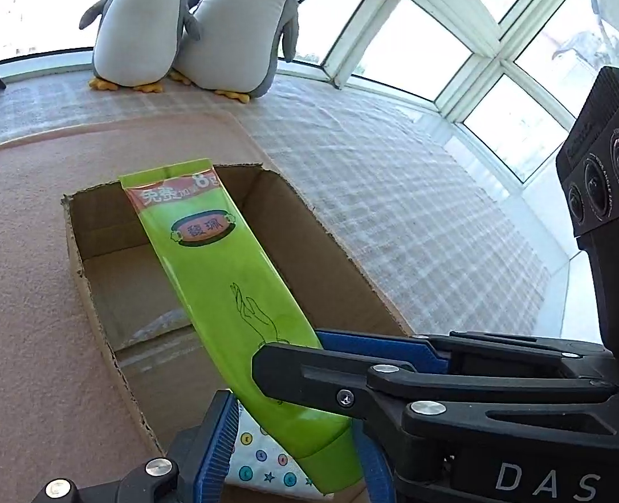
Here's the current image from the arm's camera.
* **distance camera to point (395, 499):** 6.0 cm
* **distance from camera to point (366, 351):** 13.1 cm
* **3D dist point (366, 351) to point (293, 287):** 16.2 cm
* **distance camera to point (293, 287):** 28.8 cm
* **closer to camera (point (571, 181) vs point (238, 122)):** point (571, 181)
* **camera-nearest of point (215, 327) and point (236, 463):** point (215, 327)
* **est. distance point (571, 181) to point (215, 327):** 15.1 cm
